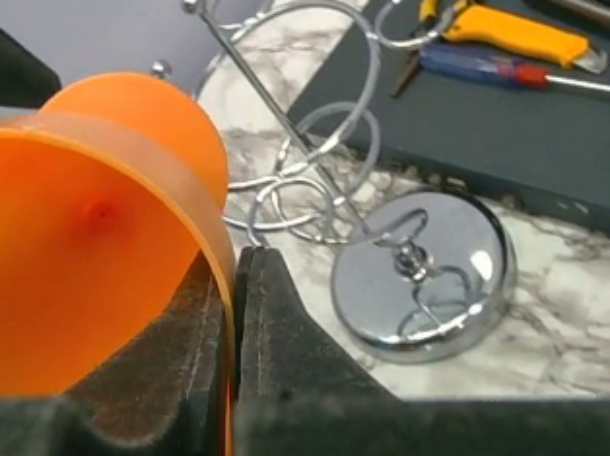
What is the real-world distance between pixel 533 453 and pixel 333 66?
714 millimetres

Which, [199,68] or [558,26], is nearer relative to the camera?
[558,26]

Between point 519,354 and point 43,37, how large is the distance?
576mm

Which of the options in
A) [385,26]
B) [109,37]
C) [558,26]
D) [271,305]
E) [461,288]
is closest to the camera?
[271,305]

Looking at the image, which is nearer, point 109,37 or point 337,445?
point 337,445

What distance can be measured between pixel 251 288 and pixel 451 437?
3.45 inches

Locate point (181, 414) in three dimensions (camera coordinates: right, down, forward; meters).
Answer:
(-0.012, 0.018, 0.074)

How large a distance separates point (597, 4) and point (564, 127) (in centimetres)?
10.7

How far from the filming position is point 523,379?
0.530m

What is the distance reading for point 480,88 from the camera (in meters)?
0.628

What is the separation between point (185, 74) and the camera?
0.936 m

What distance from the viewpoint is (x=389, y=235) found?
0.616 metres

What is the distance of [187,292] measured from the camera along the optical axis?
11.9cm

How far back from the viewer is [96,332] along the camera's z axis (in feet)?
0.537

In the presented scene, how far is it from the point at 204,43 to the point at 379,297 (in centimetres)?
48.5

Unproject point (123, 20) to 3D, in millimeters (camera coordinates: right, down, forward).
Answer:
(-209, -239, 852)

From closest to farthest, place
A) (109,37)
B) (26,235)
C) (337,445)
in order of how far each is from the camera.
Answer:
(337,445) < (26,235) < (109,37)

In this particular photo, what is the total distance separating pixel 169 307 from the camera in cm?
11.2

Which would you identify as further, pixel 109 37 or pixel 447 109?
pixel 109 37

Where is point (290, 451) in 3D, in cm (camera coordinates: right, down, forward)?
(-0.1, 1.0, 3.4)

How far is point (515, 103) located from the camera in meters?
0.603

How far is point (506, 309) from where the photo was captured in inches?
22.16

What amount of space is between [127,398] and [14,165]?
84 mm
